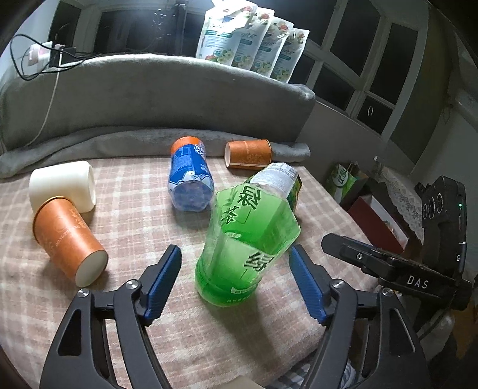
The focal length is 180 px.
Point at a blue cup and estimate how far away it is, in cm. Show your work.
Location: (191, 179)
Endpoints: (168, 180), (209, 169)
Span in the image = √((209 − 168)² + (180 − 169)²) = 42 px
True span ≈ 5.6 cm
Distance from the camera = focal length × true span / span in the image = 180 × 5.6 / 42 = 24.0 cm
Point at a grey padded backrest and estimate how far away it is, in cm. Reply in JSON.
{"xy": [149, 99], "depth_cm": 29.0}
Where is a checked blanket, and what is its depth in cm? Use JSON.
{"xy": [179, 329], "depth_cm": 14.1}
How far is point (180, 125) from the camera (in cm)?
35.6
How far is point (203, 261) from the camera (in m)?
0.144
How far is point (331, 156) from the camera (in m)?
0.632
